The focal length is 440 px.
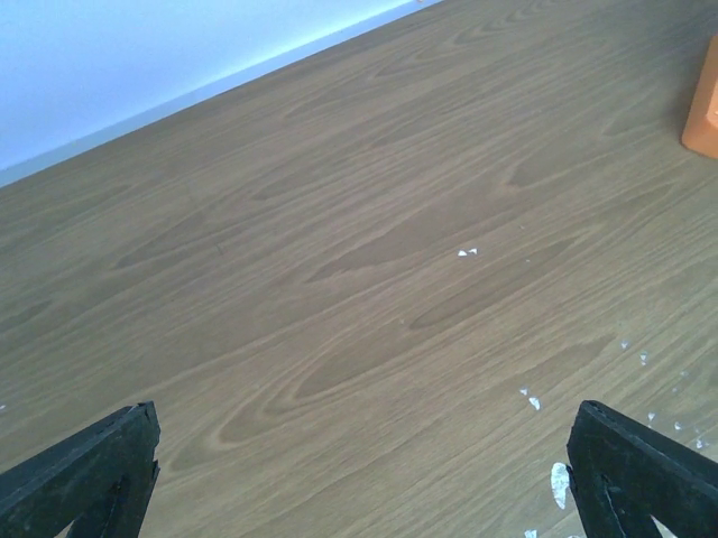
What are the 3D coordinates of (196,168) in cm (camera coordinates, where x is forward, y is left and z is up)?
(39.0, 14.3, 9.3)

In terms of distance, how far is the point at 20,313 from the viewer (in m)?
0.338

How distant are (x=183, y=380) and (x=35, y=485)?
0.897ft

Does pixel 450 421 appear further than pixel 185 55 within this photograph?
No

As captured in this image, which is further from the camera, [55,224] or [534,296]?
[55,224]

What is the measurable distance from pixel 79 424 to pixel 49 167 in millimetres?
233

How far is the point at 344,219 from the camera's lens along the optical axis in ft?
1.207

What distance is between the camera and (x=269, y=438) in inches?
11.86

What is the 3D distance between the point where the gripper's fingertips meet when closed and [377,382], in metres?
0.225

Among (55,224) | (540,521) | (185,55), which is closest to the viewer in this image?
(540,521)

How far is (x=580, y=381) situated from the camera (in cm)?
31.5

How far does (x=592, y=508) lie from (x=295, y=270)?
28.7cm

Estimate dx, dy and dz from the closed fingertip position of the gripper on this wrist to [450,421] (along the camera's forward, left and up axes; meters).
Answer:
(0.209, -0.064, -0.069)

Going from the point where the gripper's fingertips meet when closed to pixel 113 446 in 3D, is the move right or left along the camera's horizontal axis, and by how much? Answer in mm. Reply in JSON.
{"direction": "left", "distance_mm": 44}

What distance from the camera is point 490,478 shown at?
0.953 feet

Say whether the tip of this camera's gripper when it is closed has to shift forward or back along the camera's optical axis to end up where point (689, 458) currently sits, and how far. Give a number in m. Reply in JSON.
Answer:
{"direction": "back", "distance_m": 0.026}

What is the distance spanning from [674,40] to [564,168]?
212mm

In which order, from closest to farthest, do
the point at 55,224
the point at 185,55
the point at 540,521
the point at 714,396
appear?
1. the point at 540,521
2. the point at 714,396
3. the point at 55,224
4. the point at 185,55

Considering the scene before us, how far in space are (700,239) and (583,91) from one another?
0.173 metres

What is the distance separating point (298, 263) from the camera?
353 millimetres

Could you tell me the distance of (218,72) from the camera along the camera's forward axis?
0.432 meters

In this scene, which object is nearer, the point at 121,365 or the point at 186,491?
the point at 186,491

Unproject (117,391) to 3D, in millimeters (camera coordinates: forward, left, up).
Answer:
(314, 173, -85)

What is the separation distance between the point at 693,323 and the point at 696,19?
0.345 metres

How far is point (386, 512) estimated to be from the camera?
0.928 feet

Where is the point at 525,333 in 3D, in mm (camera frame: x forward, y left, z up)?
(329, -126, -45)

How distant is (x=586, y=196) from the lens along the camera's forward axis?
1.230 ft
